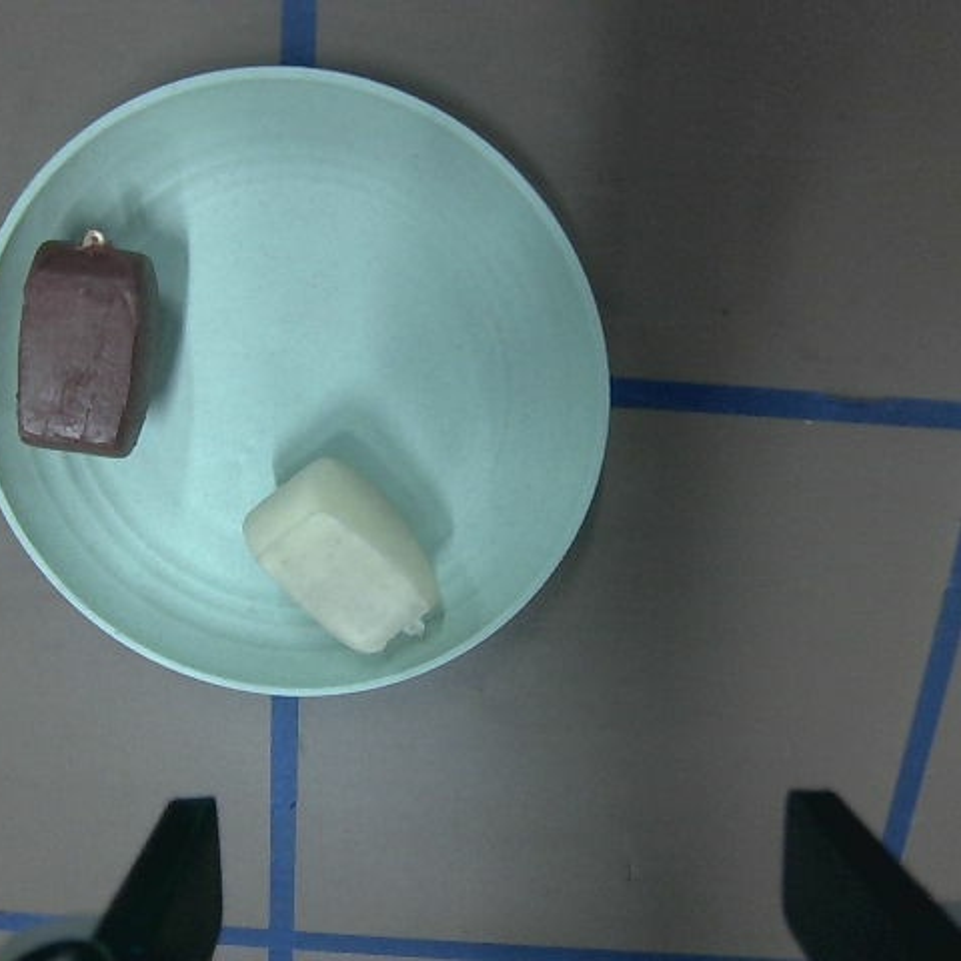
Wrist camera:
Centering the tool tip on the pale green plate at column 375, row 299 calls for a sideways translation of 1 inch left.
Looking through the wrist camera, the vertical separation between the gripper's forward line and the pale green plate is 4 inches up.
